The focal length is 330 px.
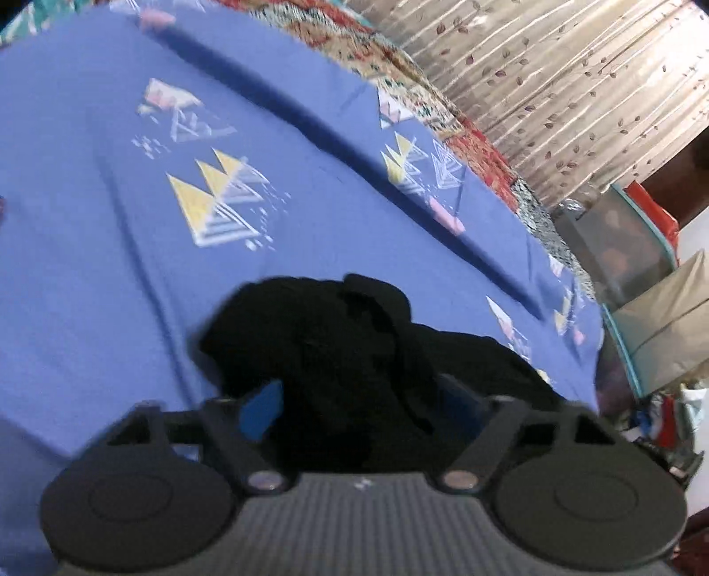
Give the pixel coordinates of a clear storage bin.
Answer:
(621, 252)

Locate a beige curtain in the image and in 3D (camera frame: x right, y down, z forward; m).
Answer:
(553, 75), at (0.770, -0.942, 0.930)

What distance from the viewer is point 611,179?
4.007 feet

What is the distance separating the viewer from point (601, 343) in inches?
34.36

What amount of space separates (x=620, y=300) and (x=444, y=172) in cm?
90.6

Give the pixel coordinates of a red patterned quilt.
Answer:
[479, 146]

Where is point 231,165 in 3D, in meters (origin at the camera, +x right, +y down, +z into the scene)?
(-0.127, -0.138, 0.285)

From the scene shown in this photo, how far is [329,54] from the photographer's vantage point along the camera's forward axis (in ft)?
1.541

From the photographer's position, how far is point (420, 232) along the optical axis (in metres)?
0.512

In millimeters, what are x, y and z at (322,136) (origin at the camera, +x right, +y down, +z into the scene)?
(-58, -248, 435)

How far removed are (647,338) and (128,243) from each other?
1216 millimetres

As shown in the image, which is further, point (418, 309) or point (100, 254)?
point (418, 309)

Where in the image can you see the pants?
(336,354)

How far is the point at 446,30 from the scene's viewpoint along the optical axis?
0.873 meters

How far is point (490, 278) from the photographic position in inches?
24.06

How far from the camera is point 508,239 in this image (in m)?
0.632

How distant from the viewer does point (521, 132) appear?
117.3 centimetres

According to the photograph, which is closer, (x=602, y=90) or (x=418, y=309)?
(x=418, y=309)

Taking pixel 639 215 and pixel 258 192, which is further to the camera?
pixel 639 215

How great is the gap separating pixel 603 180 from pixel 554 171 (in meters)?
0.294

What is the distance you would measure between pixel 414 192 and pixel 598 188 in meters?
1.397
